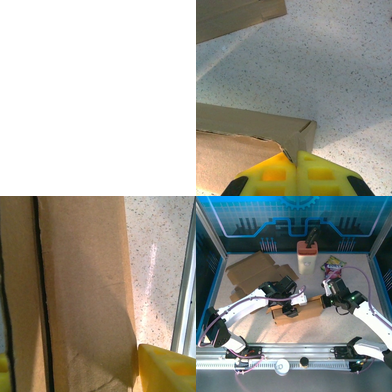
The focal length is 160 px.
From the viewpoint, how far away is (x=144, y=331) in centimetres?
25.2

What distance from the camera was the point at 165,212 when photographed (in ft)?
0.853

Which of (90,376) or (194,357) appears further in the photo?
(194,357)

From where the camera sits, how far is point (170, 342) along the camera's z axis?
25.6 centimetres

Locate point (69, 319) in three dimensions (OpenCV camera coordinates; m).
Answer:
(-0.013, 0.012, 0.074)

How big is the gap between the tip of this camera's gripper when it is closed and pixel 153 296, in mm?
188

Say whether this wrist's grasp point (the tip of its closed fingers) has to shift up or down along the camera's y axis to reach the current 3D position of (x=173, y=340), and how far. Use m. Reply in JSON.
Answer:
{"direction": "down", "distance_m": 0.038}

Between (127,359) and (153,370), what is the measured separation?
0.013 meters

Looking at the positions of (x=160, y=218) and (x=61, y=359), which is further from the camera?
(x=160, y=218)

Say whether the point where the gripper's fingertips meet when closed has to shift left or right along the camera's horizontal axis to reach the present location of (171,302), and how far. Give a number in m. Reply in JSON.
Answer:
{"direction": "right", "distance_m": 0.120}

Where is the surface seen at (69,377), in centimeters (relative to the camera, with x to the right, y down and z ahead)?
(-1.4, 3.9, 7.4)

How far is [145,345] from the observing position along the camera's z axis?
86 mm

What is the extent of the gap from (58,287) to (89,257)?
0.067 ft

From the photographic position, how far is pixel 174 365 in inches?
2.80

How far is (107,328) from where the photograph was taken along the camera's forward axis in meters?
0.078

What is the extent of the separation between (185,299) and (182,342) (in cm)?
6.8

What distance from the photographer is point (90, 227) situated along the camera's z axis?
7.6 cm

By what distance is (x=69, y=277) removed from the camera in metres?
0.074

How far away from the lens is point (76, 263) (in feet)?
0.244

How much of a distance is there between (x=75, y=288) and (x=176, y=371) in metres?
0.059

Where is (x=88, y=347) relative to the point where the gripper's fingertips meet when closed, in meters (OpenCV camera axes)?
(-0.001, -0.009, -0.017)

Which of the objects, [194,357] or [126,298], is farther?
[194,357]

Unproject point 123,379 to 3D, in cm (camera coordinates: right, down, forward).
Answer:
(1.3, 4.3, 8.0)

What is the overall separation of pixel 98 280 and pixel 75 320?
2.2 cm

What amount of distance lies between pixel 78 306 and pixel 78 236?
0.033m
